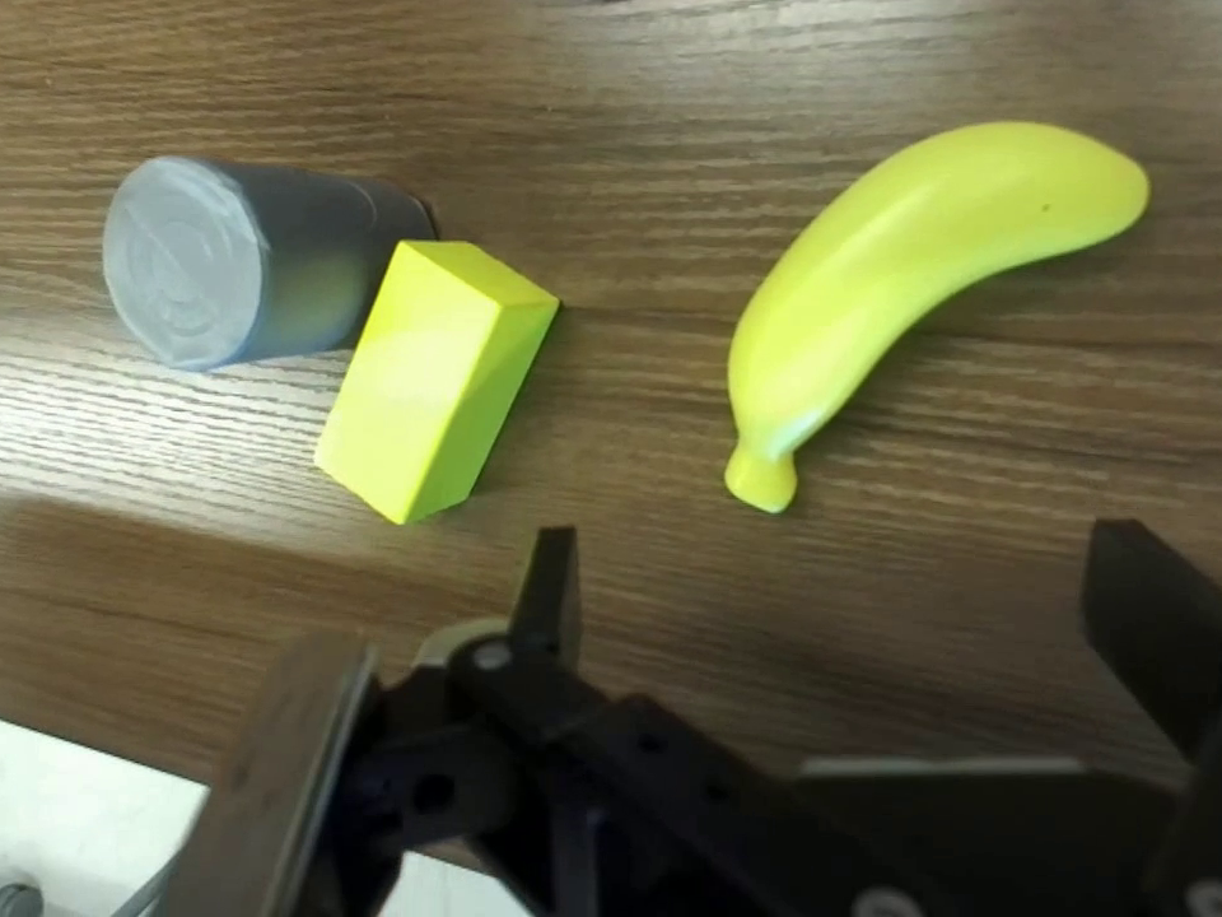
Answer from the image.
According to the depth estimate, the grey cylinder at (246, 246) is 7.3 in from the camera.
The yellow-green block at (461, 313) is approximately 1.5 in in width.
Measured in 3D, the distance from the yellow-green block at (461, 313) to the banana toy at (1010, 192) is 4.6 in.
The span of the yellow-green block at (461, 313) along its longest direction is 2.6 in.
